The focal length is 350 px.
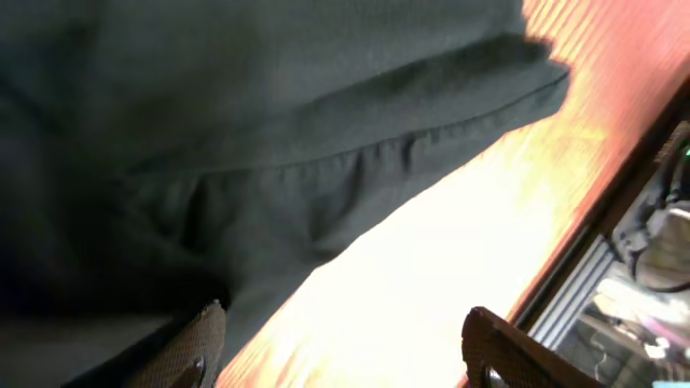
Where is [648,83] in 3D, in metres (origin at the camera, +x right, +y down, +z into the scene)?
(0.264, -0.097, 0.303)

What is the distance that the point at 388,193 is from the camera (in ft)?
0.601

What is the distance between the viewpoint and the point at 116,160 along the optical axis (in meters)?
0.126

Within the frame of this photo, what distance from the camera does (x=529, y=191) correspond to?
27.4cm

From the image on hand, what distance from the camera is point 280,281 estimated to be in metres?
0.173

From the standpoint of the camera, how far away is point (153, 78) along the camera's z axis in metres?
0.119

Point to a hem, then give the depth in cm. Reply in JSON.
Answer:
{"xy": [325, 129], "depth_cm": 15.8}

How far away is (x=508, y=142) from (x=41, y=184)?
0.839 feet

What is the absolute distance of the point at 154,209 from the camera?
5.46 inches

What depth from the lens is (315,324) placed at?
8.58 inches

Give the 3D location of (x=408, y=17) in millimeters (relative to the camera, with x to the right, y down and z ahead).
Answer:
(27, -76, 150)

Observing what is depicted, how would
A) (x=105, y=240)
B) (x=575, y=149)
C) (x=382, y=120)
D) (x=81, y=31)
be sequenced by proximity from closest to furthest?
(x=81, y=31)
(x=105, y=240)
(x=382, y=120)
(x=575, y=149)

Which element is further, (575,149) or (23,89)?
(575,149)

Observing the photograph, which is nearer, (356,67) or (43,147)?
(43,147)

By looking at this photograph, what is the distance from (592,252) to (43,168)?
0.390 m

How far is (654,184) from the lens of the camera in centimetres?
30.4

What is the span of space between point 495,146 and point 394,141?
0.337 feet

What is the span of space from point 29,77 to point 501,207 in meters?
0.271
